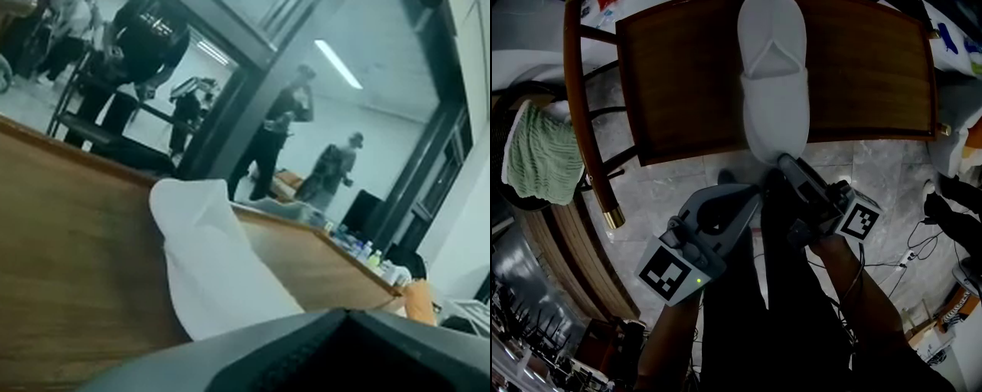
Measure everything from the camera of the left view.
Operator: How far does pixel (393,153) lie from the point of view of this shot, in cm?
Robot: Maybe 180.2 centimetres.
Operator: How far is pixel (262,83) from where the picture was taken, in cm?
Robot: That's 77.1 centimetres.
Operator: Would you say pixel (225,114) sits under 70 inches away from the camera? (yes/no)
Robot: Yes
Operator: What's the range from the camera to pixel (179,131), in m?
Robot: 0.992 metres from the camera.
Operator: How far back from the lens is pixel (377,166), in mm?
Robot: It's 1779 millimetres away.
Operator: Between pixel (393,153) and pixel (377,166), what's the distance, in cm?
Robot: Around 22.1 centimetres.
